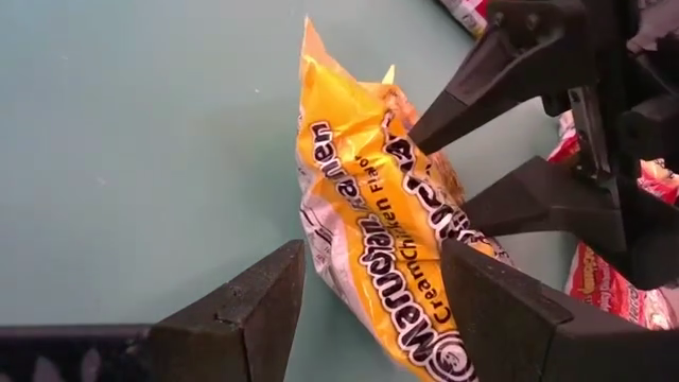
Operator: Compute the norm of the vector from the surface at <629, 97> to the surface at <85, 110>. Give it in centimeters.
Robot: 19.1 cm
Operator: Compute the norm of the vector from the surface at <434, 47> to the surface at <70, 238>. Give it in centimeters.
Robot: 23.0 cm
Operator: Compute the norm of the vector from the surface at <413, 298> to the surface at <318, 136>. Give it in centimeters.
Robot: 6.1 cm
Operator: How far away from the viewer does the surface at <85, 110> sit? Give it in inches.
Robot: 4.1 in
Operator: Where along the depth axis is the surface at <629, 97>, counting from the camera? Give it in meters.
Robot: 0.130 m
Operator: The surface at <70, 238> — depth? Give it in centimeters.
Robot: 9.1 cm
